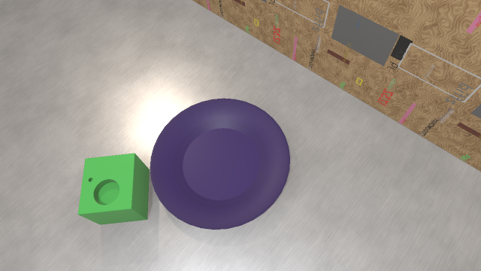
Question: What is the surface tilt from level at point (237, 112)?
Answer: 22°.

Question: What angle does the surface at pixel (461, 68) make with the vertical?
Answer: 0°.

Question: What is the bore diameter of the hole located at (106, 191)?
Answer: 3.0 cm.

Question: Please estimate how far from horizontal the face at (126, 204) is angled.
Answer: 0°.

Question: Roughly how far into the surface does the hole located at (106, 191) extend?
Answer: 1.1 cm.

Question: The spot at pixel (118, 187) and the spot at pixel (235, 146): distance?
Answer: 15.4 cm.

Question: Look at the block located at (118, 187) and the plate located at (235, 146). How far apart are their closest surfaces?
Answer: 0.7 cm.

